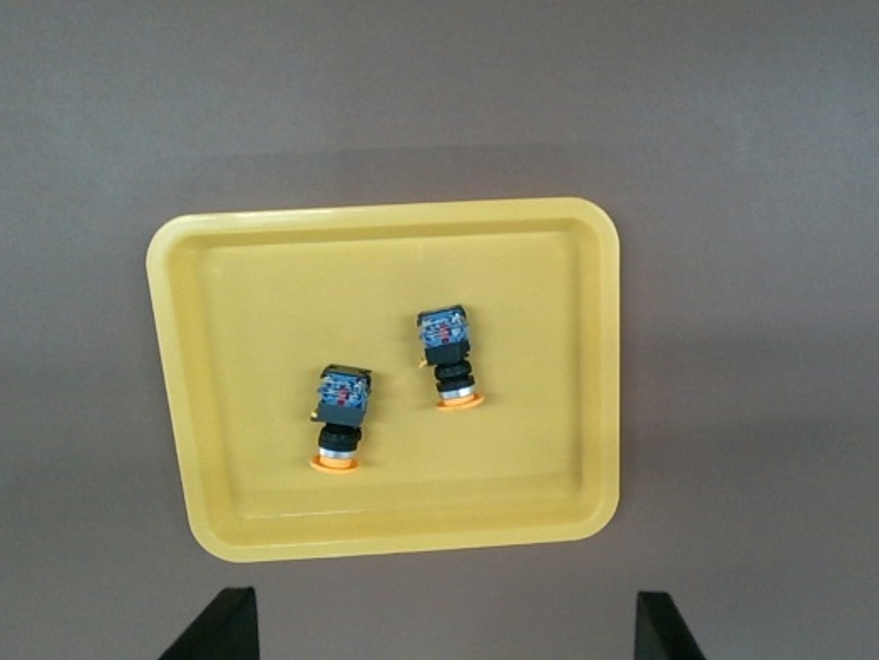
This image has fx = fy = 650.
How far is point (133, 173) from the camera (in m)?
0.46
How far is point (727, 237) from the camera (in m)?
0.50
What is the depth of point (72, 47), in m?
0.44
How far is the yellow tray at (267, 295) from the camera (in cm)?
48.7
